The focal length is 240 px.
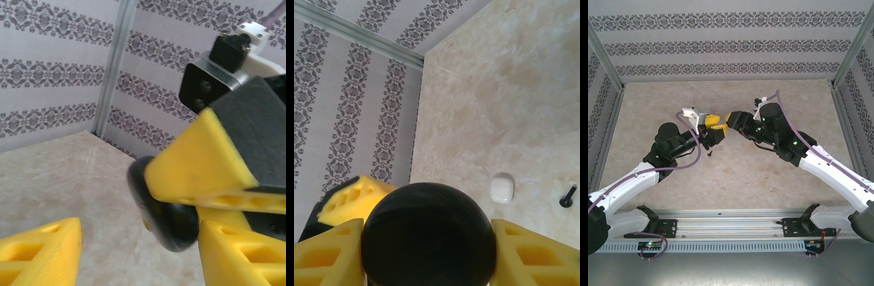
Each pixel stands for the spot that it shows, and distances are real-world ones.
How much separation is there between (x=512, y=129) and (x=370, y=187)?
35.9 centimetres

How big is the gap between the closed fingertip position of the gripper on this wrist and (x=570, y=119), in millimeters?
344

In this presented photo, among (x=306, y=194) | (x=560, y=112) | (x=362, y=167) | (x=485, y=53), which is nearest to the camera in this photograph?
(x=560, y=112)

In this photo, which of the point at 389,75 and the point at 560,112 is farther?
the point at 389,75

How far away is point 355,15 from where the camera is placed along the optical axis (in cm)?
68.2

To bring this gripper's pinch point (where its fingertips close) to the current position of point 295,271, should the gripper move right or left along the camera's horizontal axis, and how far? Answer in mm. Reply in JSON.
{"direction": "left", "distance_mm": 32}

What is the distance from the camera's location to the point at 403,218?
7.5 cm

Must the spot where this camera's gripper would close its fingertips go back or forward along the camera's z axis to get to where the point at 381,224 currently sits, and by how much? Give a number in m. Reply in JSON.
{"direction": "back", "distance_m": 0.017}

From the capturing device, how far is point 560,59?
0.392m

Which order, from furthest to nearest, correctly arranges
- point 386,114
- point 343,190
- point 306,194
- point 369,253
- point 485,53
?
point 386,114
point 306,194
point 485,53
point 343,190
point 369,253

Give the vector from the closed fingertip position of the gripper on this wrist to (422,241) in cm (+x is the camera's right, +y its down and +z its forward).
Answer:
(-0.2, -0.5, -1.9)

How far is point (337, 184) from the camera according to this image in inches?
26.19

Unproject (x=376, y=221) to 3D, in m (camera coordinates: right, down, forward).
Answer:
(-0.020, 0.026, 0.076)

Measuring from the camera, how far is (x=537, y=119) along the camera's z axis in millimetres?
406

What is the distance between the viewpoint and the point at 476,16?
60.9 centimetres

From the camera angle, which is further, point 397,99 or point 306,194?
point 397,99

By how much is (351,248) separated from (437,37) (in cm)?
76.7

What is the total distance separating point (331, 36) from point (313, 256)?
786mm

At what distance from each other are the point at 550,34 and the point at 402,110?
20.38 inches

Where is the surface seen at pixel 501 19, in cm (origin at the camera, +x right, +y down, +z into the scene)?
(14.4, -27.6, 53.0)

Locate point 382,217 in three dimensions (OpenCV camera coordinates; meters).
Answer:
(-0.018, 0.025, 0.076)

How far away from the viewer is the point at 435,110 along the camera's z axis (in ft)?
2.244

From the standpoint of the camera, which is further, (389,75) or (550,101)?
(389,75)

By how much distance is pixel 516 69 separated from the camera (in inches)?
18.36

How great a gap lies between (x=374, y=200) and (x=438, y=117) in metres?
0.546

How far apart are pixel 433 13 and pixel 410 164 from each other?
0.471 metres

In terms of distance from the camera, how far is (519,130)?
431mm
